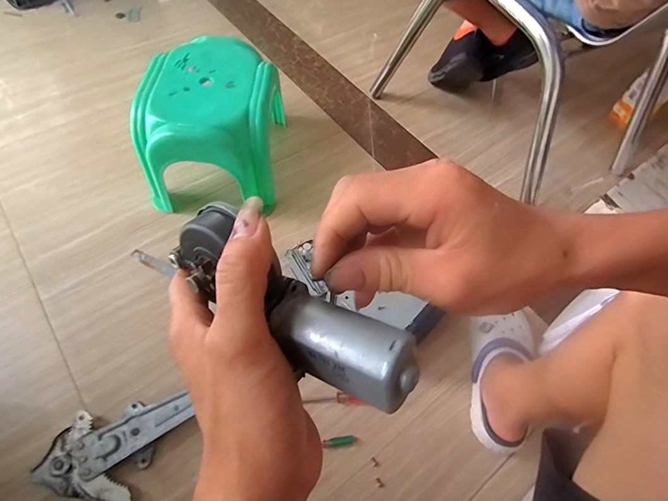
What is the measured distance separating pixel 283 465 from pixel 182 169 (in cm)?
88.8

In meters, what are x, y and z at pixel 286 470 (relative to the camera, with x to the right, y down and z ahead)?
(-0.021, 0.099, 0.167)

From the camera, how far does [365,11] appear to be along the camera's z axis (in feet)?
4.20

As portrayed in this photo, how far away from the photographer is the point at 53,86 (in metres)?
1.04

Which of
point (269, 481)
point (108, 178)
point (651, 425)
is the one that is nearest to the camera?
point (269, 481)

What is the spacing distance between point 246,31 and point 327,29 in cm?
27.8

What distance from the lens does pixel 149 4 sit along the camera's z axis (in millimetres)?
1267

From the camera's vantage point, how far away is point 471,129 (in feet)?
3.51

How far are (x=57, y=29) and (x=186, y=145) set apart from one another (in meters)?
0.91

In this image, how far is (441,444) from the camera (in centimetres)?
67.6

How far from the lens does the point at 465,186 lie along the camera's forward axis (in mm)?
163

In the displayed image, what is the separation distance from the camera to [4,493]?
71.8 centimetres

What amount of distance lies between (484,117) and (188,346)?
1.15 metres

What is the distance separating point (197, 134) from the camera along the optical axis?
27.31 inches

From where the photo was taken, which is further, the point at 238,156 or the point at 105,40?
the point at 105,40

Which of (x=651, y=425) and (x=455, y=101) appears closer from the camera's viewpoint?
(x=651, y=425)

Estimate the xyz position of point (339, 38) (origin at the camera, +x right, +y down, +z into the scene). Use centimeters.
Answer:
(1.8, -69.9, 122.5)

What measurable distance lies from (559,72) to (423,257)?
27.71 inches

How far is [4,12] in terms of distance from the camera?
1205mm

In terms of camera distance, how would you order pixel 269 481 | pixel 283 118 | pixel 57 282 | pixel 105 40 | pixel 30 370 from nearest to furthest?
pixel 269 481
pixel 30 370
pixel 57 282
pixel 283 118
pixel 105 40

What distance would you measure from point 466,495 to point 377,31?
1.28 metres

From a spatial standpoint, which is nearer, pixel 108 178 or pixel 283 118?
pixel 108 178

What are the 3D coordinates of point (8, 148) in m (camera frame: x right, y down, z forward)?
(-0.800, -0.250, 0.915)
